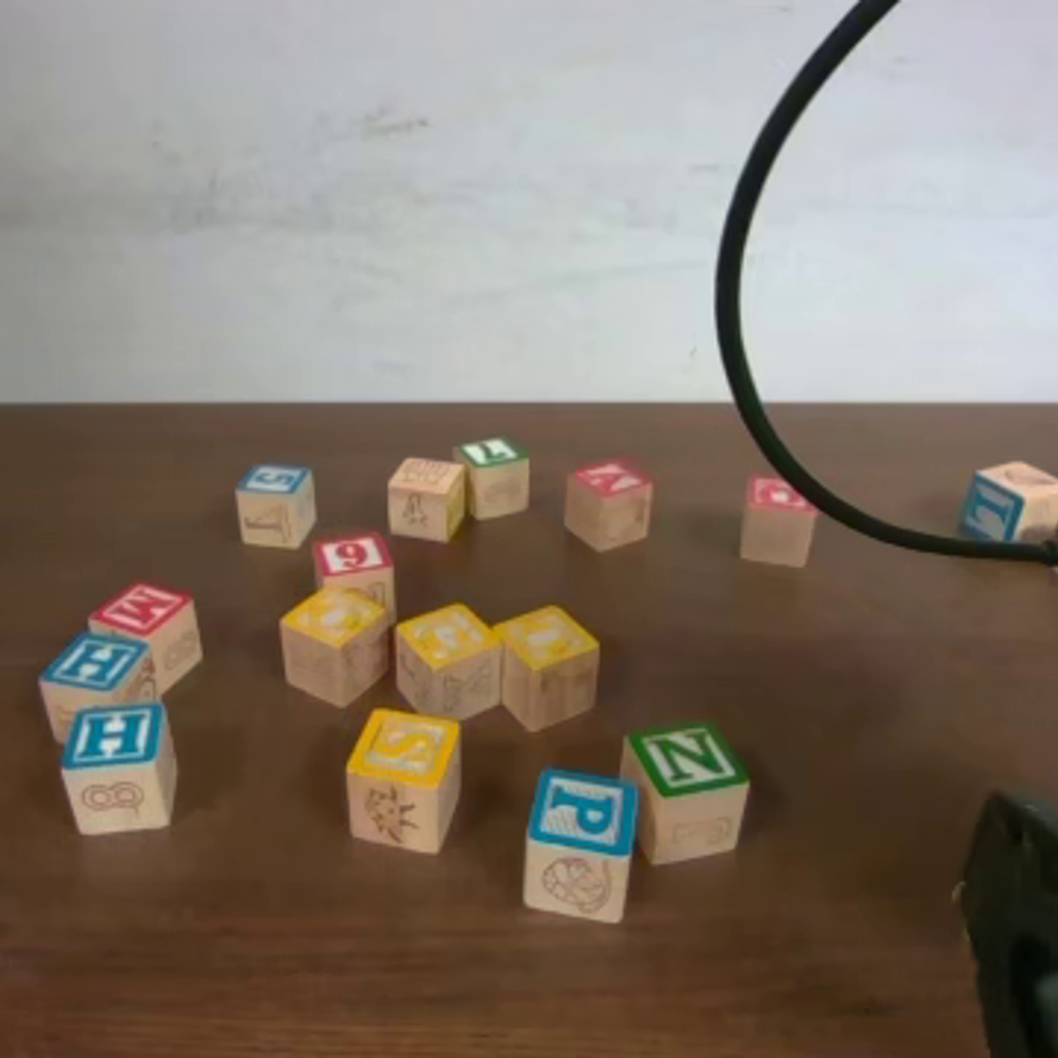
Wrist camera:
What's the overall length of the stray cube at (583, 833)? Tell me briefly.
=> Estimated 4.1 centimetres.
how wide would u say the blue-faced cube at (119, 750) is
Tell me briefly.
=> Close to 3.4 centimetres.
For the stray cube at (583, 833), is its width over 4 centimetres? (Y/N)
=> N
